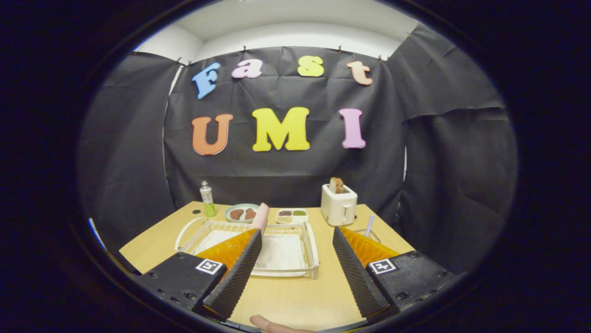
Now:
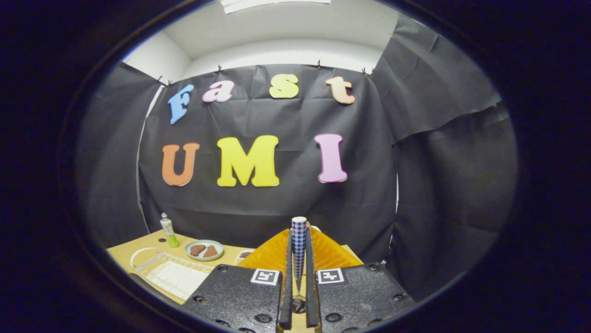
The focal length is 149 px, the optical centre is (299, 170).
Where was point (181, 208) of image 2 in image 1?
[214, 175]
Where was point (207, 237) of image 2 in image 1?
[241, 201]
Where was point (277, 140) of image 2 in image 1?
[308, 111]
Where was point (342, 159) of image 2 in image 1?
[361, 130]
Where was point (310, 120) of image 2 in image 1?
[335, 96]
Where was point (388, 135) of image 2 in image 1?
[400, 113]
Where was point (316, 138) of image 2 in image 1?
[340, 112]
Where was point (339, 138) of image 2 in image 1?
[359, 112]
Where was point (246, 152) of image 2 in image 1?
[281, 121]
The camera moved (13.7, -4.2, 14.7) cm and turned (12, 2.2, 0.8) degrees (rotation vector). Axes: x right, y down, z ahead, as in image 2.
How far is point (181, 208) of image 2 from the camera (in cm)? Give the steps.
In image 1: (214, 175)
Lens distortion: too large to triangulate
Depth ≈ 66.8 cm
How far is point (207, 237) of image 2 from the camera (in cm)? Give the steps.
In image 1: (241, 201)
Lens distortion: too large to triangulate
Depth ≈ 67.1 cm
